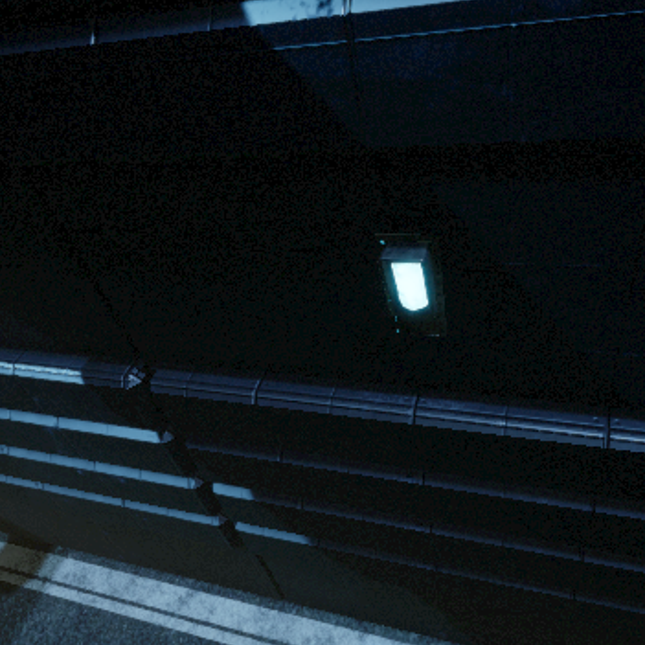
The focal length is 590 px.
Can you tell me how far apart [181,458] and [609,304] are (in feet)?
16.3

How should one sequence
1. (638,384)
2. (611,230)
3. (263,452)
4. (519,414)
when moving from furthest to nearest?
(263,452)
(519,414)
(638,384)
(611,230)

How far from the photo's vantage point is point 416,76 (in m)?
2.97

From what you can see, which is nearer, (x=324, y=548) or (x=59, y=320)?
(x=59, y=320)

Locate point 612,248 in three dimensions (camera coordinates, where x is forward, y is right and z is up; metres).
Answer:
(3.50, 1.74, 0.43)

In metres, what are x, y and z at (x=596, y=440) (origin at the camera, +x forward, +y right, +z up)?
(4.43, 2.10, -0.91)

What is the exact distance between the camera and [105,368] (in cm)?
617

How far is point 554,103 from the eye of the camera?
285cm

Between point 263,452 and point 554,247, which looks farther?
point 263,452

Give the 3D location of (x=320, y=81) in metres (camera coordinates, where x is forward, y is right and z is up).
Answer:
(3.14, -0.01, 1.25)

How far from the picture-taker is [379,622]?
9.17 meters

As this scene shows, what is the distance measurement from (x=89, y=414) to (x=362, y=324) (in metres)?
3.74

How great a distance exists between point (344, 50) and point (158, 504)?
6.67m

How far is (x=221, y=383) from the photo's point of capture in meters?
5.66

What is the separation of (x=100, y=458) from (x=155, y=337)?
8.96ft

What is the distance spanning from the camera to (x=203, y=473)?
683 cm

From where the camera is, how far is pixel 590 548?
5424mm

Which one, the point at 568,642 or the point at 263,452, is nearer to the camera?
the point at 263,452

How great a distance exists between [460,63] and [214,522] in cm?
671

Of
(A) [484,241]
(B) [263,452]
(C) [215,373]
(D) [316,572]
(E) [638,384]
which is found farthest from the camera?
(D) [316,572]

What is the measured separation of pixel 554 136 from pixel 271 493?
519 centimetres

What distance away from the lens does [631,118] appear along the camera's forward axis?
2.78 m

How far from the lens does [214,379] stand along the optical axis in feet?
18.7
